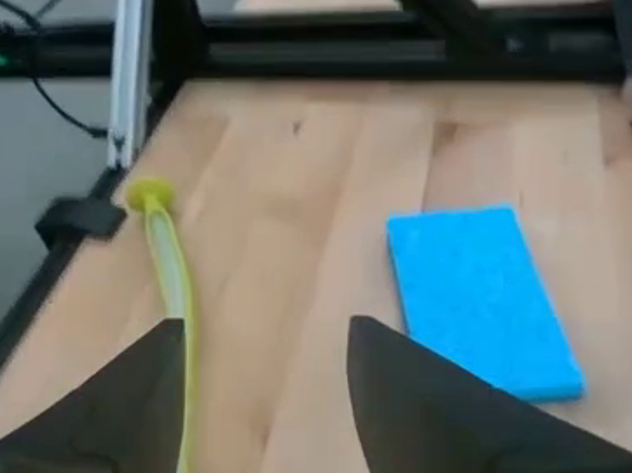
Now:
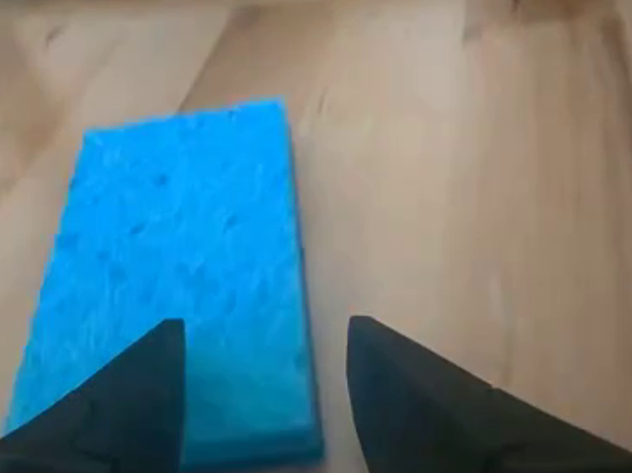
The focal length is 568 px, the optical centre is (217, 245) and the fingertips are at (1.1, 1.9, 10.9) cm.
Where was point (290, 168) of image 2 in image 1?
[528, 252]
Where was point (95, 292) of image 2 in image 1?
[444, 318]
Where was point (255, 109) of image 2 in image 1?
[498, 213]
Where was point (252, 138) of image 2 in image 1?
[502, 233]
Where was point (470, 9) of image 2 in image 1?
[605, 142]
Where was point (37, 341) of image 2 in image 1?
[413, 336]
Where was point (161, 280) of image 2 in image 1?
[480, 310]
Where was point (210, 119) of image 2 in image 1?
[470, 217]
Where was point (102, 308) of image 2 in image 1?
[452, 325]
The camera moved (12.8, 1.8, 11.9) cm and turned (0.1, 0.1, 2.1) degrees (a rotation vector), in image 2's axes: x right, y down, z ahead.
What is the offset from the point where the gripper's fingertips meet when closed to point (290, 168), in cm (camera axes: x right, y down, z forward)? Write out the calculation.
Same point in image 1: (528, 252)
Lens distortion: small
Without the rotation = (528, 252) rotated by (-0.1, -0.1, -2.1) degrees = (527, 242)
Shift in x = 527 − 290 = 237 px
Pixels from centre = 527 − 217 = 310 px
Depth = (focal length × move right − pixels from centre × move ahead) / shift = (568 × 12.8 − 310 × 11.9) / 237 = (7270.4 − 3689) / 237 = 3581.4 / 237 = 15.1 cm
Right of the camera = (x − centre x) × depth / focal length = (290 − 217) × 15.1 / 568 = 1.9 cm
Down from the camera = (y − centre y) × depth / focal length = (168 − 245) × 15.1 / 568 = -2.0 cm
From the fingertips = (right, down, depth) − fingertips = (1.9, -2.0, 15.1) − (1.1, 1.9, 10.9) = (0.8, -3.9, 4.2) cm
If I closed now, would that point be between the fingertips? no
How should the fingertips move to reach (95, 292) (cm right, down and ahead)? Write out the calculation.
Same point in image 1: (444, 318)
Lens distortion: small
Without the rotation = (444, 318) rotated by (-0.1, -0.1, -2.1) degrees = (445, 311)
Shift in x = 445 − 95 = 350 px
Pixels from centre = 445 − 217 = 228 px
Depth = (focal length × move right − pixels from centre × move ahead) / shift = (568 × 12.8 − 228 × 11.9) / 350 = (7270.4 − 2713.2) / 350 = 4557.2 / 350 = 13.0 cm
Right of the camera = (x − centre x) × depth / focal length = (95 − 217) × 13.0 / 568 = -2.8 cm
Down from the camera = (y − centre y) × depth / focal length = (292 − 245) × 13.0 / 568 = 1.1 cm
From the fingertips = (right, down, depth) − fingertips = (-2.8, 1.1, 13.0) − (1.1, 1.9, 10.9) = (-3.9, -0.8, 2.1) cm
If I closed now, would that point be between the fingertips? no
